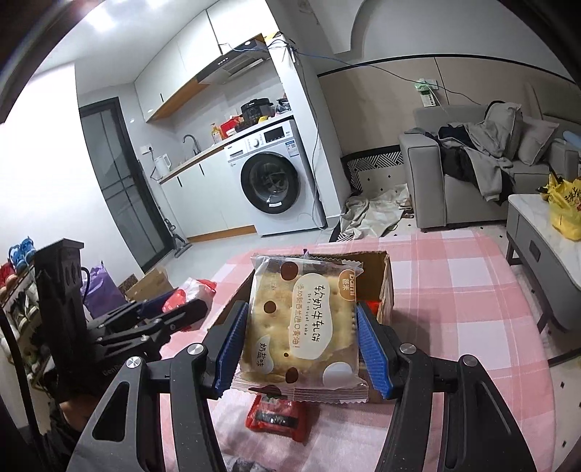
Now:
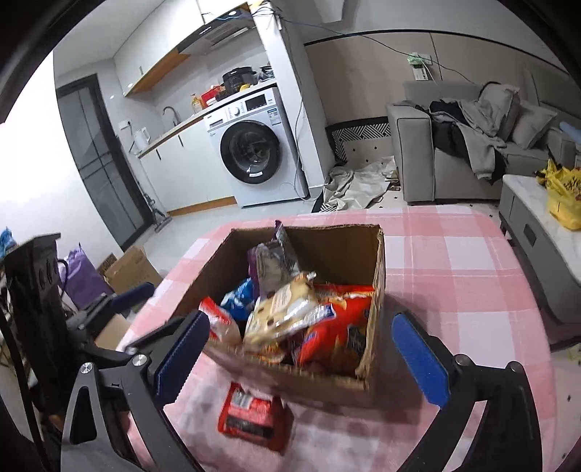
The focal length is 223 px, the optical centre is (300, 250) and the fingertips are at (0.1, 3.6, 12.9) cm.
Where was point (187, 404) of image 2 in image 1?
[217, 406]
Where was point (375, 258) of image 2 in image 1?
[382, 277]
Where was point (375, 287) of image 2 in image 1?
[381, 301]
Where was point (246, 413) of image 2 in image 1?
[274, 407]
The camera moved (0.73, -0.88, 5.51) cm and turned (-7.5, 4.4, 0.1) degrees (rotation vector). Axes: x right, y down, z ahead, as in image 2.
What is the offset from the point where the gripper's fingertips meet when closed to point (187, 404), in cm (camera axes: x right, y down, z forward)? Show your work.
Same point in image 1: (217, 406)
Lens distortion: too large to triangulate
Depth: about 20.8 cm
Right of the camera: about -14.5 cm
Down from the camera: about 19.8 cm
Offset = (right, down, depth) - fingertips = (-14.5, 19.8, 20.8) - (0.1, 3.6, 12.9) = (-14.6, 16.2, 7.9) cm
Would the fingertips close on that exact spot? no
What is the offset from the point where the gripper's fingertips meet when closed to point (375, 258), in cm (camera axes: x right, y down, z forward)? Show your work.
Same point in image 1: (382, 277)
Lens distortion: too large to triangulate
Depth: about 23.2 cm
Right of the camera: about 8.1 cm
Down from the camera: about 0.9 cm
Offset = (right, down, depth) - fingertips = (8.1, 0.9, 23.2) - (0.1, 3.6, 12.9) = (8.0, -2.7, 10.3) cm
Would the fingertips close on that exact spot? no
